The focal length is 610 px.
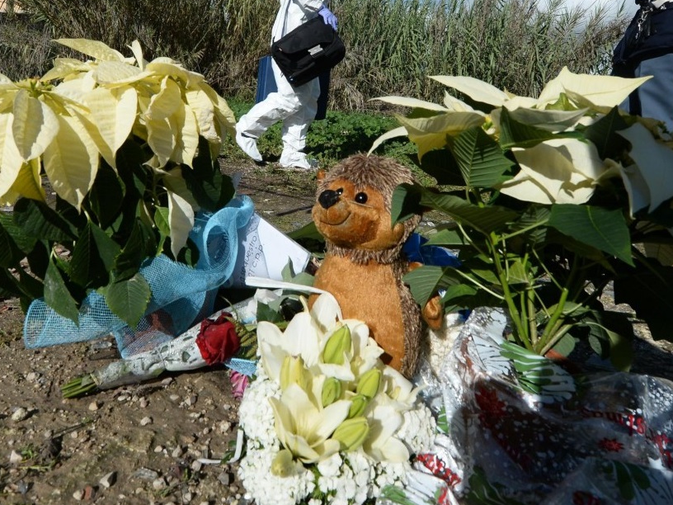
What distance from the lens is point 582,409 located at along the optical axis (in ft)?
3.75

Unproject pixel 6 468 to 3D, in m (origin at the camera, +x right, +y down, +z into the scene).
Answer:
(-0.72, 0.47, 1.43)

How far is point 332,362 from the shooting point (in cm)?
128

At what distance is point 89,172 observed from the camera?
4.32 ft

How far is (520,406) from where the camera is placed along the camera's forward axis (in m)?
1.16

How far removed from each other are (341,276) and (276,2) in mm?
9041

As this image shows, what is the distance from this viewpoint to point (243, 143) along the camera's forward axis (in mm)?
5264

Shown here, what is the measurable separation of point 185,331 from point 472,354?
3.03 ft

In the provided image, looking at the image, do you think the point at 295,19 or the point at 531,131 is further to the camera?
the point at 295,19

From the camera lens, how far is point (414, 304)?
144 centimetres

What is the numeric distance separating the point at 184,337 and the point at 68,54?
9610mm

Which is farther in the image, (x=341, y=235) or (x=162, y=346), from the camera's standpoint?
(x=162, y=346)

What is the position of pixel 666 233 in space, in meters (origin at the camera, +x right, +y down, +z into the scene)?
(0.57, -0.03, 1.02)

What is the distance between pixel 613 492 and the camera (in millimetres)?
1065

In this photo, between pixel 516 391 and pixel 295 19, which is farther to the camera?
pixel 295 19

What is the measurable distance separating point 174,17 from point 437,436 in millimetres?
9028

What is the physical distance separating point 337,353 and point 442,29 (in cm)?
971

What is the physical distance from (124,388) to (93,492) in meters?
0.42

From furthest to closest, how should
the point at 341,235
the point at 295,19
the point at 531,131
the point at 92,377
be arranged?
the point at 295,19, the point at 92,377, the point at 341,235, the point at 531,131

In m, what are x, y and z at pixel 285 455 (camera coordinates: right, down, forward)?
(-0.10, 0.40, 1.23)

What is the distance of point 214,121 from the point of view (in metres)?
1.55

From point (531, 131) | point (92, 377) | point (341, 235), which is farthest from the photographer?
point (92, 377)

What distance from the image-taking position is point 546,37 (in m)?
9.42
